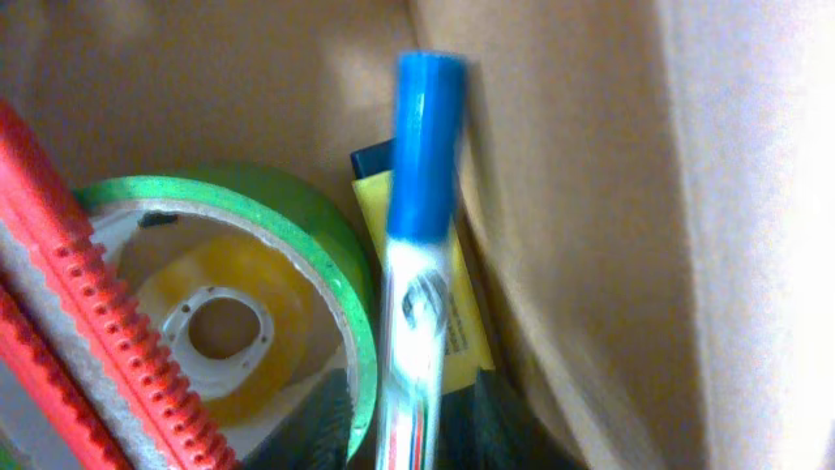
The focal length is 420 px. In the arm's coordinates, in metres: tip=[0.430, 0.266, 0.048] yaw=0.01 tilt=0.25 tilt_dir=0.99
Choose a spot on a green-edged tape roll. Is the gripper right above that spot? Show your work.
Green-edged tape roll: at (251, 193)
Going straight down, the gripper lands at: (408, 369)
Error right in the image: about -0.034 m
Error up in the image: about 0.042 m
Image right, in the arm's axes = (cos(yaw), sin(yaw)) = (cos(0.01), sin(0.01)) = (1.000, 0.010)
Image up, in the arm's axes = (-sin(yaw), cos(yaw)) = (-0.010, 1.000)
Move = error right * image right + error up * image up = -0.034 * (1.000, 0.010) + 0.042 * (-0.010, 1.000) = (-0.034, 0.042) m
Goal = tip + move = (0.430, 0.266) + (-0.034, 0.042) = (0.396, 0.308) m
Distance to move = sqrt((-0.034)^2 + 0.042^2) = 0.054 m
Lined up (within 0.02 m)? 0.054 >= 0.02, so no
